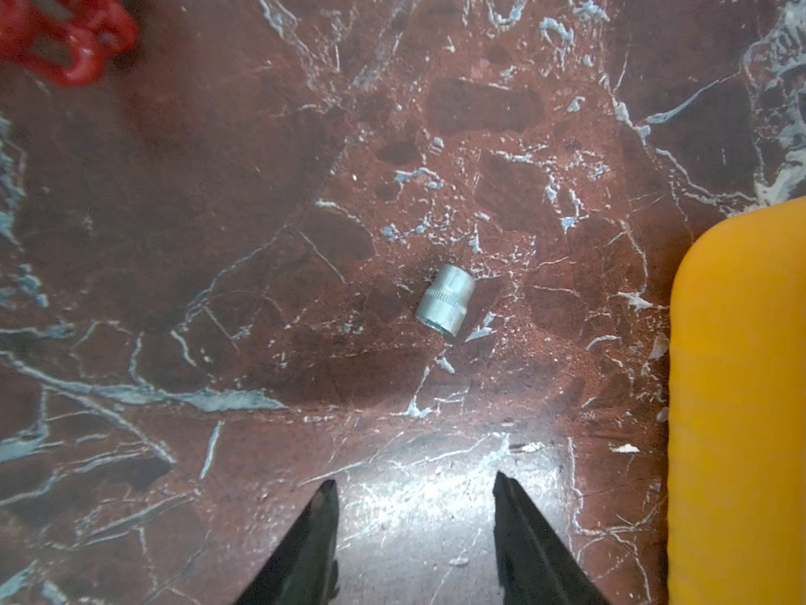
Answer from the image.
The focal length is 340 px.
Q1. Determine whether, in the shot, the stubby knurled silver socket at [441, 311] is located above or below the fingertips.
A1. above

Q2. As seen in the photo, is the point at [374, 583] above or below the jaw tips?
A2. below

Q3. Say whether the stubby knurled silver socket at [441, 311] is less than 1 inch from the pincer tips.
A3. no

